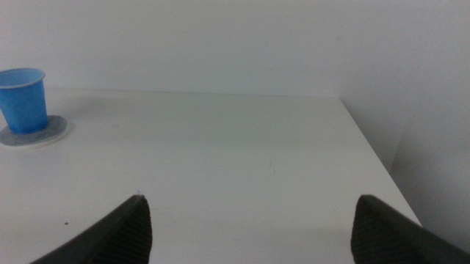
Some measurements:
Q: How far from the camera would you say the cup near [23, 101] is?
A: ~17.7 inches
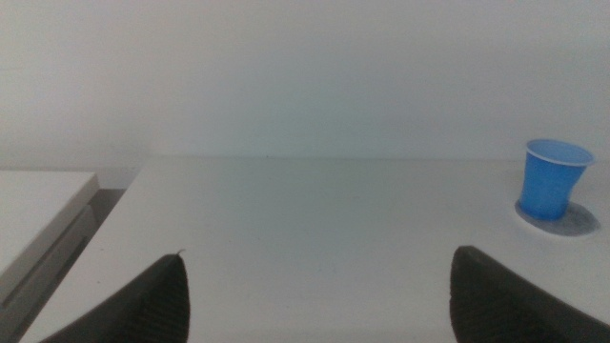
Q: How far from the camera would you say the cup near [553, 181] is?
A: ~18.5 inches
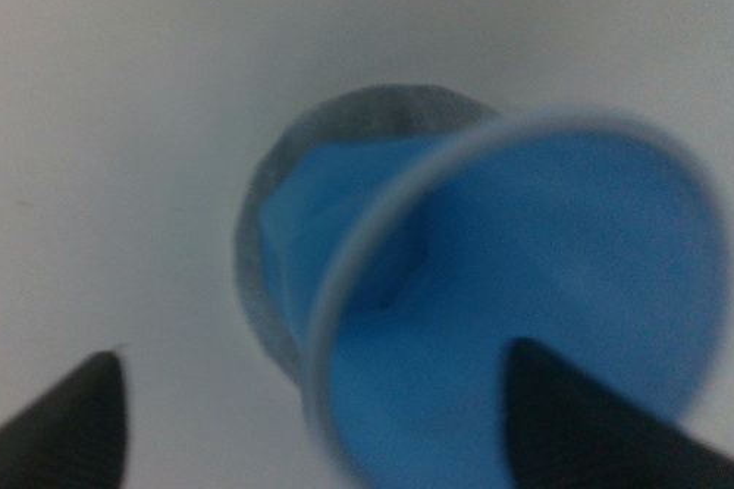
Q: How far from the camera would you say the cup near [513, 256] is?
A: ~7.5 inches
